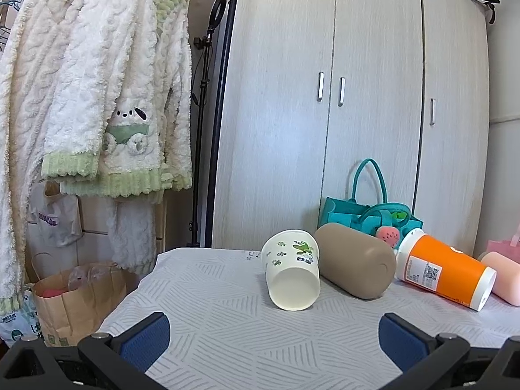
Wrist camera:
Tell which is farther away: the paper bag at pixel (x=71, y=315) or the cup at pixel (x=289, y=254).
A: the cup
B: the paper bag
B: the paper bag

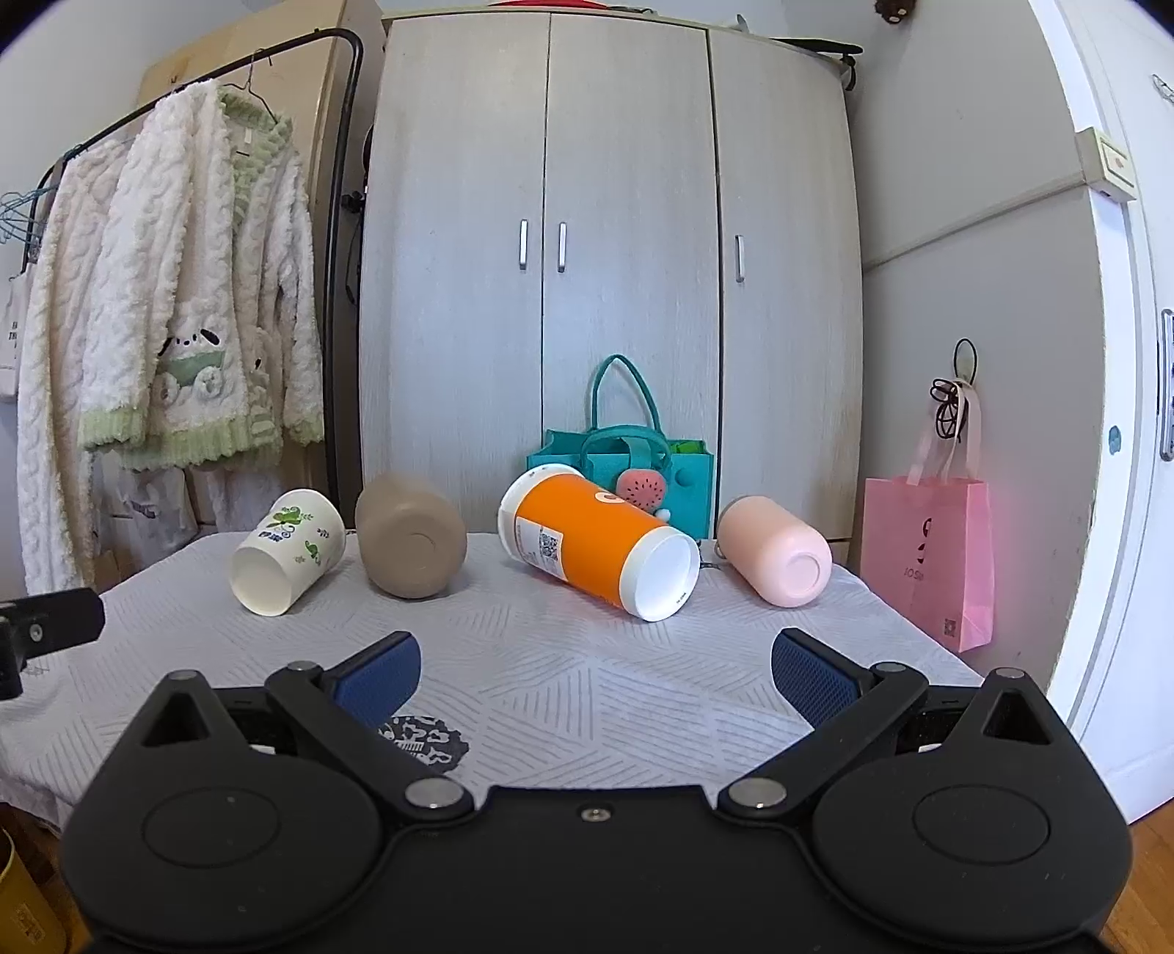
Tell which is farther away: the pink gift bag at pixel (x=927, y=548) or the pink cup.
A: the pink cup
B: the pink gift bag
B: the pink gift bag

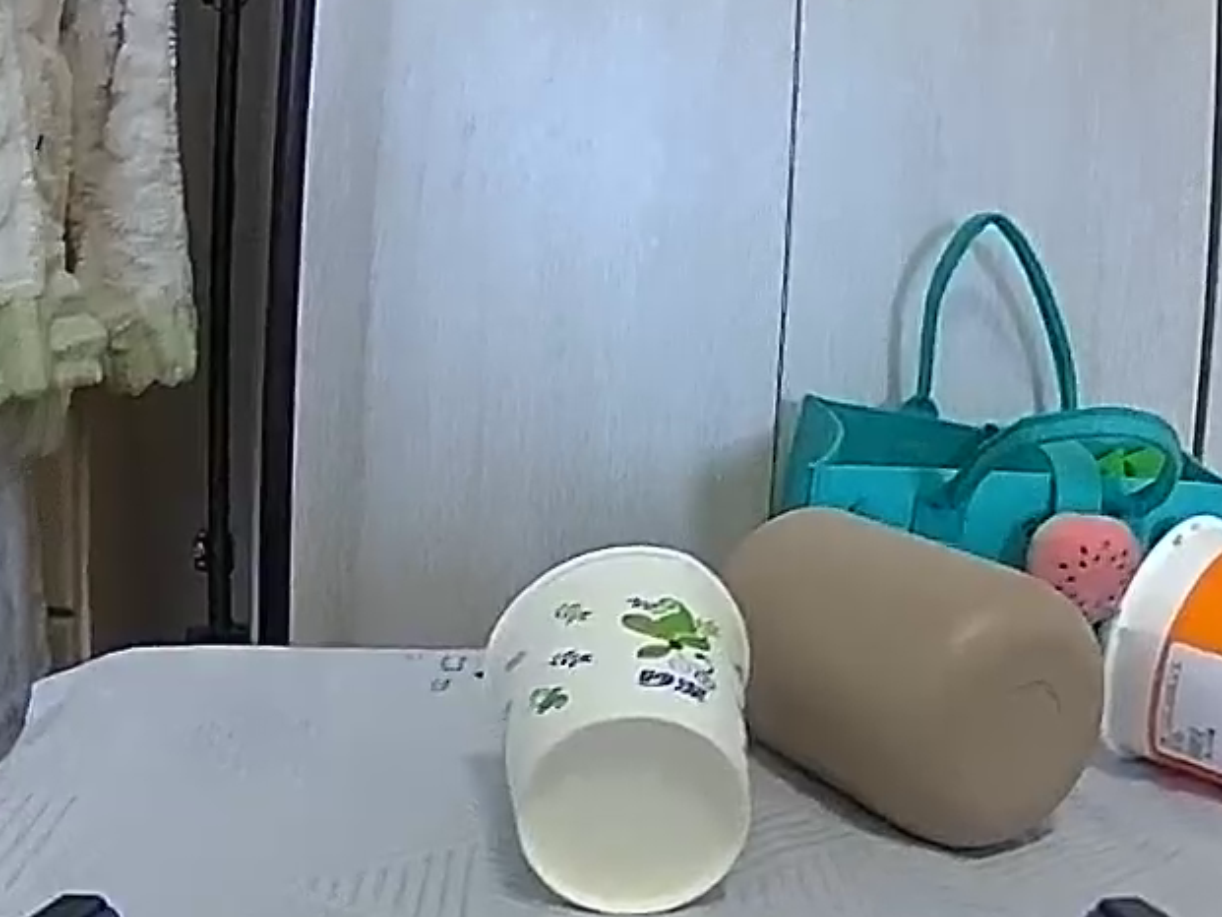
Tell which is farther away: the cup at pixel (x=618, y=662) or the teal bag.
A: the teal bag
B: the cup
A: the teal bag

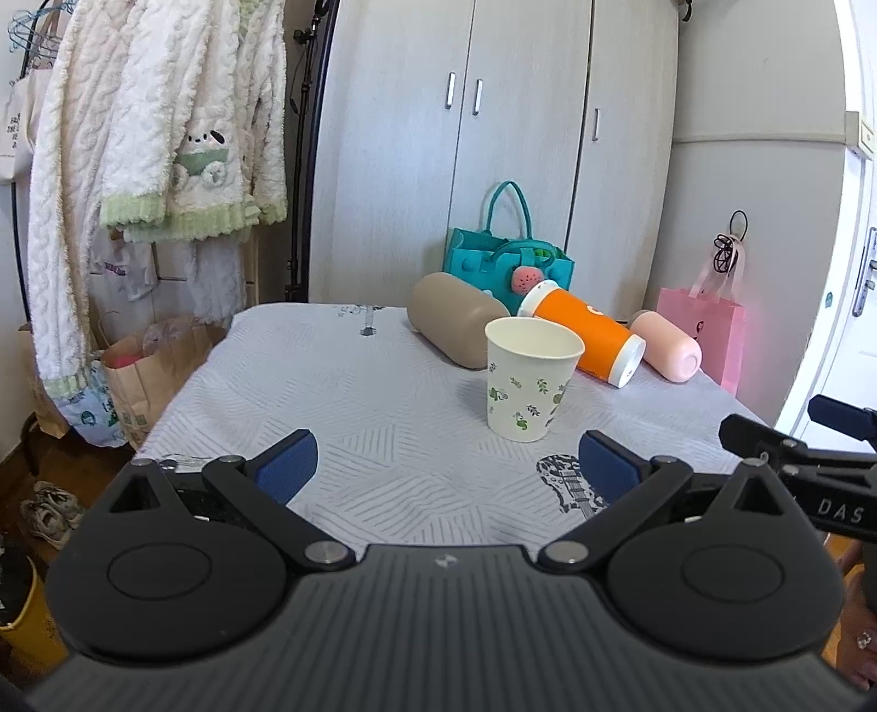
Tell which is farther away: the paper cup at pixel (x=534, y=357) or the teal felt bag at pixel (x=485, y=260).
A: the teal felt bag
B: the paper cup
A: the teal felt bag

